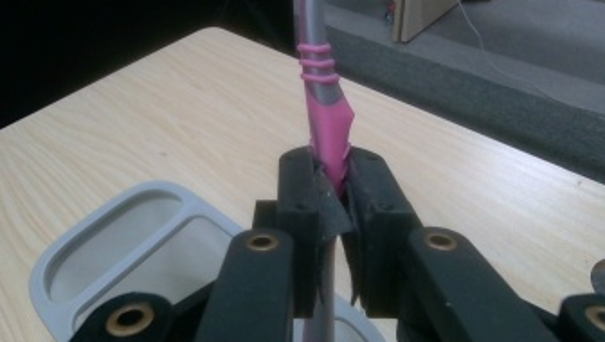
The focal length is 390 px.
Tell me the distance from the viewpoint to the spot at pixel (x=353, y=22). Give it in cm. Leave out the unit.
Answer: 187.6
Work out how far the brush at (x=325, y=103) is from the camera's viewpoint. Give it in cm. Leave out the unit.
Answer: 9.6
Say which is nearer to the lens: the spot at pixel (x=416, y=243) or the spot at pixel (x=8, y=13).
Answer: spot at pixel (x=416, y=243)
Can you tell how much farther the camera is from the spot at pixel (x=256, y=128) than from the spot at pixel (x=379, y=218)? Give it in cm. Leave out the unit.
Answer: 31.7
Is the spot at pixel (x=31, y=292) or the spot at pixel (x=350, y=195) the nearer one?
Answer: spot at pixel (x=350, y=195)
Estimate the true distance between the spot at pixel (x=416, y=243) and the spot at pixel (x=8, y=13). Give it in cm. Leave out the unit.
Answer: 81.7
Let me check the distance from the spot at pixel (x=350, y=195) to the brush at (x=325, y=103). Give it in cm. Leave out the unit.
Answer: 2.3
